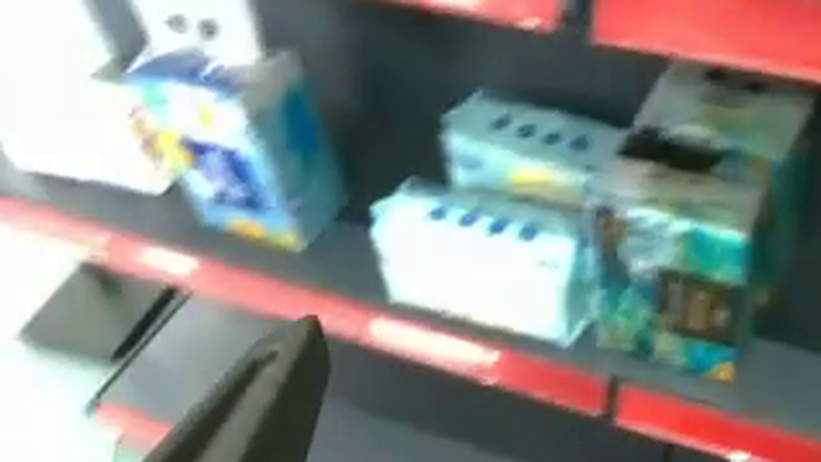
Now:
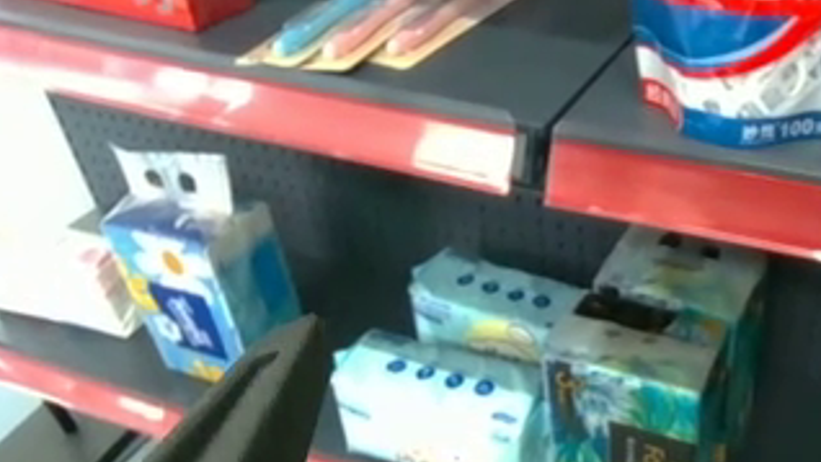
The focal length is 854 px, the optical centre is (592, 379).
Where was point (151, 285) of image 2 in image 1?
[182, 139]
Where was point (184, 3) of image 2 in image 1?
out of view
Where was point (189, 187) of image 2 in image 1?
[213, 32]
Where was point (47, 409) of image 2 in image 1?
[88, 270]
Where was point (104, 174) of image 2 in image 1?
[123, 20]
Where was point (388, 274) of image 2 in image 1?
[419, 120]
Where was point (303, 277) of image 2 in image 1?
[336, 126]
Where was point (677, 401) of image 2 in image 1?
[723, 243]
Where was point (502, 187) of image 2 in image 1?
[539, 23]
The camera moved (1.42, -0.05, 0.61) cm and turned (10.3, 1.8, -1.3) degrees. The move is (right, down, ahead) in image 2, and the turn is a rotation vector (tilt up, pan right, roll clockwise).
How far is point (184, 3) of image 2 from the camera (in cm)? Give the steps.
Match in image 1: out of view, so can't triangulate
Depth by eye ≈ 60.0 cm
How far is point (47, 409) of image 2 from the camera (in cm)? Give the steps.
Match in image 1: (88, 270)
Lens distortion: small
Without the rotation = (88, 270) rotated by (-10.3, -1.8, 1.3) degrees = (56, 412)
Shift in x = 56 − 47 = 9 px, too small to triangulate
Depth by eye ≈ 151.1 cm
